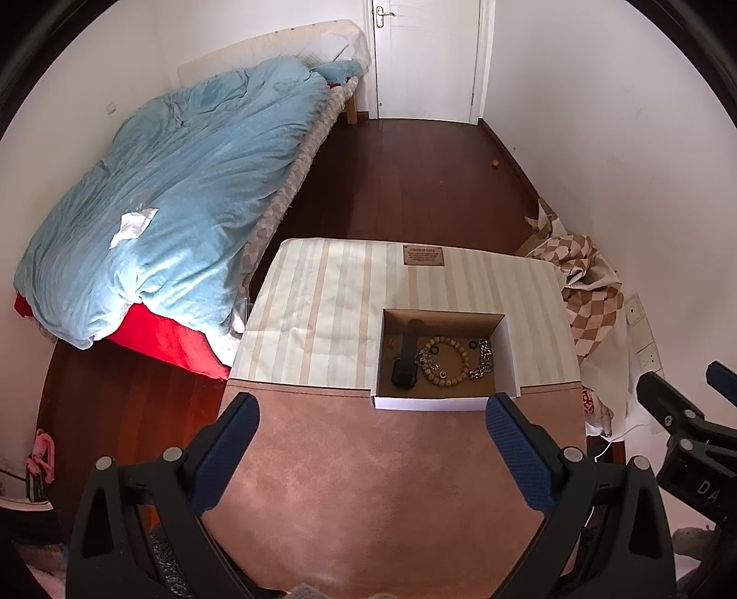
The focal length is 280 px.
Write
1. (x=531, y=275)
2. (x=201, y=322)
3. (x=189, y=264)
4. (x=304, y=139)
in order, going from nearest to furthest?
(x=189, y=264) < (x=201, y=322) < (x=531, y=275) < (x=304, y=139)

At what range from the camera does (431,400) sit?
12.12 inches

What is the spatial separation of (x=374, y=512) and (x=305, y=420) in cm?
15.8

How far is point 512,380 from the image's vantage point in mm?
318

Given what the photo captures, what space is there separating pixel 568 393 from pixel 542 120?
1.438 metres

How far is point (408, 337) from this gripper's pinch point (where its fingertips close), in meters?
0.242

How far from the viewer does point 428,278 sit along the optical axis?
1.602ft

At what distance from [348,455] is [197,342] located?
16.03 inches

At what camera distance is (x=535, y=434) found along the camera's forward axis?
2.97 inches

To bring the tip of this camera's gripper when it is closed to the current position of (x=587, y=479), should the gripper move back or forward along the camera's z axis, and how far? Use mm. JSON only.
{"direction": "back", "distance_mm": 80}

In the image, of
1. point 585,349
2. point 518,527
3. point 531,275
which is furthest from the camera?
point 585,349

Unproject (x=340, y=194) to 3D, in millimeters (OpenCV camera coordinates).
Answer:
(-157, -619, 1381)

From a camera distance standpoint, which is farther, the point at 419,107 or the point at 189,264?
the point at 419,107

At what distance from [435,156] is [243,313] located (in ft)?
5.286

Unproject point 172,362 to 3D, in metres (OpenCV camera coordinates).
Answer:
(-0.563, 0.141, 0.652)

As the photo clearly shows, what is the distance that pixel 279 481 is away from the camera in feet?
1.047

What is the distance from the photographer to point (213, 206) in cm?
43.2

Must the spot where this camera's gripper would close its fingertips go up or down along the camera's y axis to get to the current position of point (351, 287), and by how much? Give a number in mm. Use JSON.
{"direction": "up", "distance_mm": 78}

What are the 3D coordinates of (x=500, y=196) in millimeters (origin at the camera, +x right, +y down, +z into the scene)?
(723, -648, 1356)

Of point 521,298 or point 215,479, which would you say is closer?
point 215,479

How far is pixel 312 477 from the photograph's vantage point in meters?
0.323

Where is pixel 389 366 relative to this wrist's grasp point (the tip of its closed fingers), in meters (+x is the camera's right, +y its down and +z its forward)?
(0.027, 0.042, 0.273)

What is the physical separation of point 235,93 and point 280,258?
148.4 cm

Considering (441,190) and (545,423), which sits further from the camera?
(441,190)

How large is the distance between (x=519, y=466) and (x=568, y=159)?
1390 millimetres

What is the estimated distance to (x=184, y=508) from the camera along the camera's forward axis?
0.044 m

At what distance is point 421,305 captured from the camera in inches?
18.07
